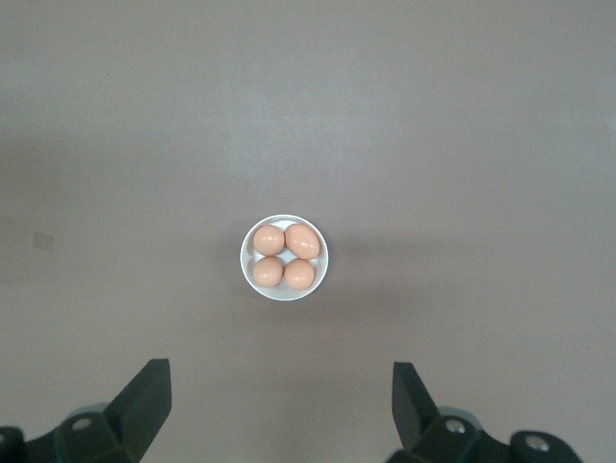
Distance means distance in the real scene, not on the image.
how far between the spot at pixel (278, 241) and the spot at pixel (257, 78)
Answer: 0.23 meters
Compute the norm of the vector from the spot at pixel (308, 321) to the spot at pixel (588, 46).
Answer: 0.55 meters
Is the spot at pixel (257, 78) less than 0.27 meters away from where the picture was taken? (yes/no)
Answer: no
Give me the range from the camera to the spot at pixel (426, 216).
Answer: 0.55 meters
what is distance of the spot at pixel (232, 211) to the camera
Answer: 0.55 meters
